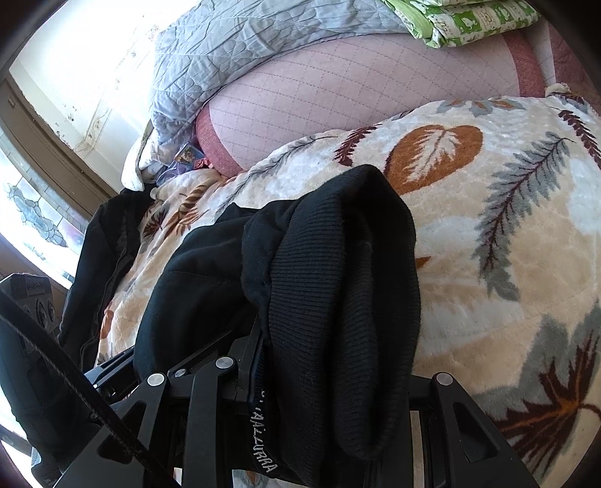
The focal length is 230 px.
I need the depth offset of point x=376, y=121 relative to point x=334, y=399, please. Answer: roughly 0.269 meters
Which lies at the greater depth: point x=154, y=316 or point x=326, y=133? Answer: point x=326, y=133
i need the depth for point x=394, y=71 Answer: roughly 0.253 meters
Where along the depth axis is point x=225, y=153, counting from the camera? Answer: roughly 0.462 meters
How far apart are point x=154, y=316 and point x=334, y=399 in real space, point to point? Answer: roughly 0.122 meters
